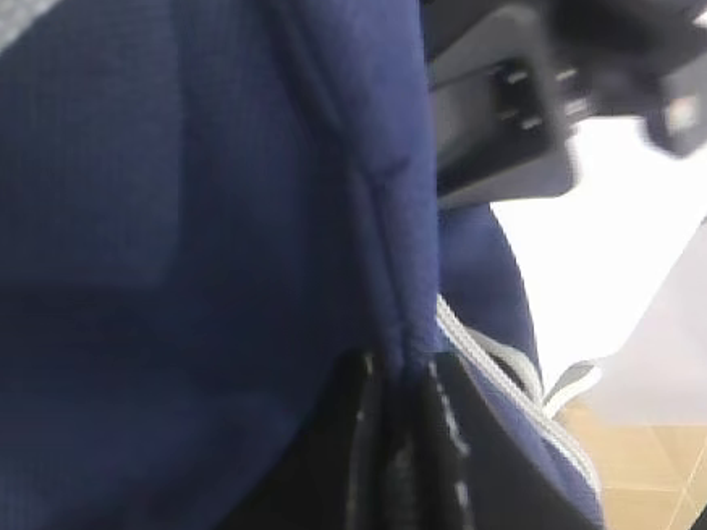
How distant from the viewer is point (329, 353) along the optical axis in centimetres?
13.1

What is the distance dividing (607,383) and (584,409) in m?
0.113

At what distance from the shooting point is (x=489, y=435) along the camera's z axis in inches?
3.64

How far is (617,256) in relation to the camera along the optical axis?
1.644 ft

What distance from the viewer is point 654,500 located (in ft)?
5.561

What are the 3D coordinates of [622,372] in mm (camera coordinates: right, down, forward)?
(473, 189, 1409)

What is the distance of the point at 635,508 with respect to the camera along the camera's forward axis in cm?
165.8

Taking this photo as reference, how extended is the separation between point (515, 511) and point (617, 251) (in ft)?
1.482

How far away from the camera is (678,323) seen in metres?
1.244

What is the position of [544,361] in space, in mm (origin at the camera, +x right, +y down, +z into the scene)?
(105, 53, 439)

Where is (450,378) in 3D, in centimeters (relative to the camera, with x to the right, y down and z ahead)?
(1.3, 1.5, 10.6)

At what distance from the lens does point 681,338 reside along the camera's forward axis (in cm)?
125.9

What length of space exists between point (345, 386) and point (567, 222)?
393mm

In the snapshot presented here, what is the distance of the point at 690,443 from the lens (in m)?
1.803

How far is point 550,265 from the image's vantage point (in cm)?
45.7
